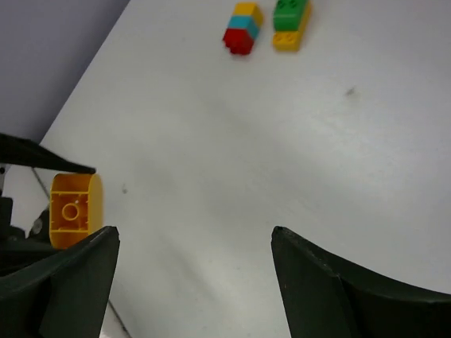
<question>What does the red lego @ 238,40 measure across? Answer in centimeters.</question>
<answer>4.0 cm.</answer>
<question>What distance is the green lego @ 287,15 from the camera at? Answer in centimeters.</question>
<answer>37.9 cm.</answer>
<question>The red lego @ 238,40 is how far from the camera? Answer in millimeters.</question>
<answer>420 mm.</answer>
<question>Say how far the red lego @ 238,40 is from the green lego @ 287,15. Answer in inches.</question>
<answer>2.7 in.</answer>
